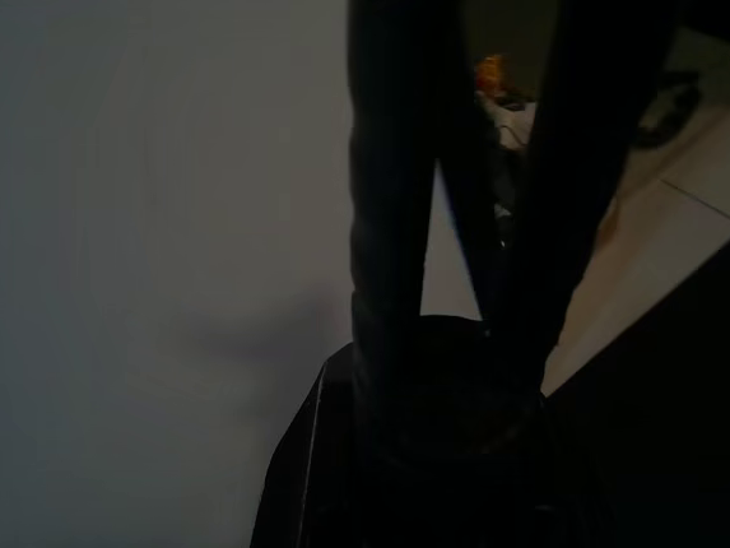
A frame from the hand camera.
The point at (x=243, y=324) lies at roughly 325 mm from the camera.
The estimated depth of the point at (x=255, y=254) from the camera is 299 mm.
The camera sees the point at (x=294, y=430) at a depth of 73 mm.
